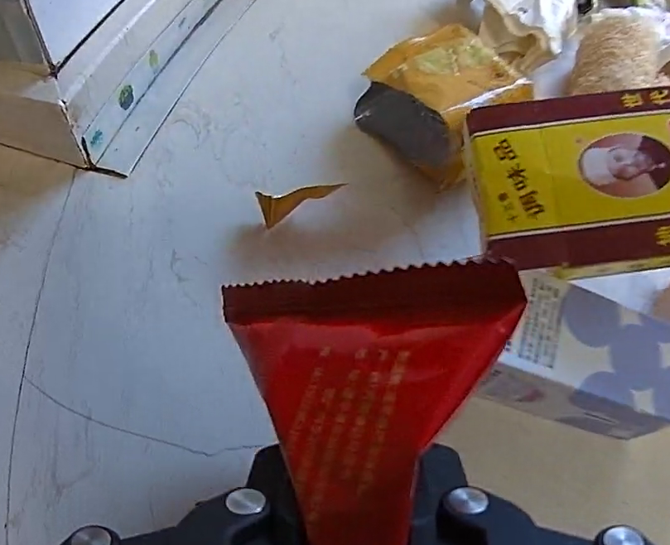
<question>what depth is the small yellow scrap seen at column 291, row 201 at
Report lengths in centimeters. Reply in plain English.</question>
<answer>Around 20.5 centimeters.</answer>
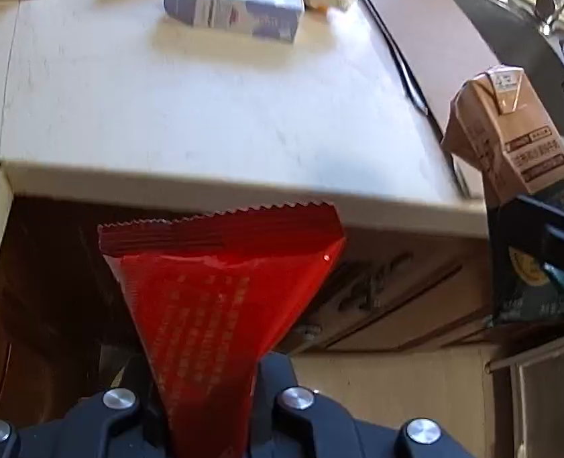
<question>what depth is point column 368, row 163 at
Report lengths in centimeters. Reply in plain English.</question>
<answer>Around 30.6 centimeters.</answer>
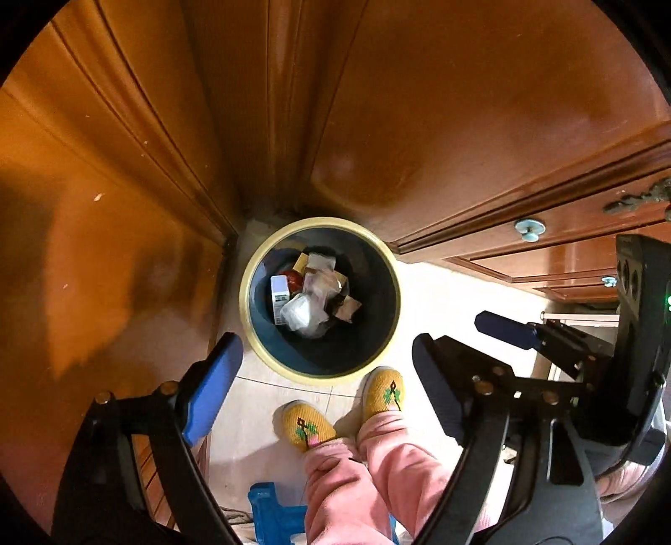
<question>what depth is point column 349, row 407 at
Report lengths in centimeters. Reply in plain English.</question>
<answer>Around 59.4 centimeters.</answer>
